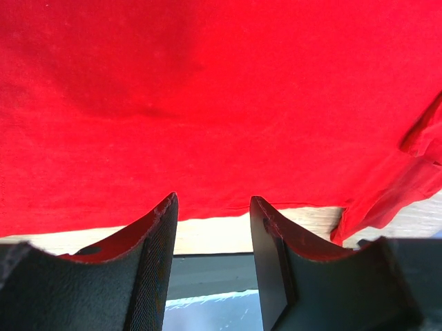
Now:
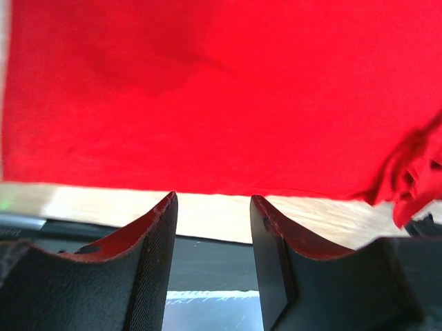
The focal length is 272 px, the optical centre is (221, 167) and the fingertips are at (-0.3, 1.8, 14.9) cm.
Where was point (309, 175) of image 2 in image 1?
[286, 190]
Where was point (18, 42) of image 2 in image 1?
out of view
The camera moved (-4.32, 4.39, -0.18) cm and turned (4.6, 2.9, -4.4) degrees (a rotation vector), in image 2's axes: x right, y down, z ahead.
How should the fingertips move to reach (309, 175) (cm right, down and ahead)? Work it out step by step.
Same point in image 1: (286, 190)
Lens distortion: small
With the camera's turn undone = (286, 190) rotated by (-4.6, -2.9, 4.4) degrees = (269, 216)
Parallax in y = 216 − 175 = 41 px
Pixels from centre = 216 − 167 = 49 px
Depth = (focal length × move down − pixels from centre × move ahead) / parallax = (272 × 4.39 − 49 × (-0.18)) / 41 = (1194.08 − (-8.82)) / 41 = 1202.9 / 41 = 29.3 cm
Right of the camera = (x − centre x) × depth / focal length = (309 − 221) × 29.3 / 272 = 9.5 cm
Down from the camera = (y − centre y) × depth / focal length = (175 − 167) × 29.3 / 272 = 0.9 cm
Offset = (right, down, depth) − fingertips = (9.5, 0.9, 29.3) − (-0.3, 1.8, 14.9) = (9.8, -0.9, 14.4) cm
Between the fingers? no
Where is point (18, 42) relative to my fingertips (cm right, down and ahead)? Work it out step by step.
Same point in image 1: out of view, so can't triangulate
Depth ≈ 13.7 cm
Right of the camera ≈ -10.4 cm
Down from the camera ≈ -6.4 cm
Offset = (right, down, depth) − fingertips = (-10.4, -6.4, 13.7) − (-0.3, 1.8, 14.9) = (-10.1, -8.2, -1.2) cm
Between the fingers? no
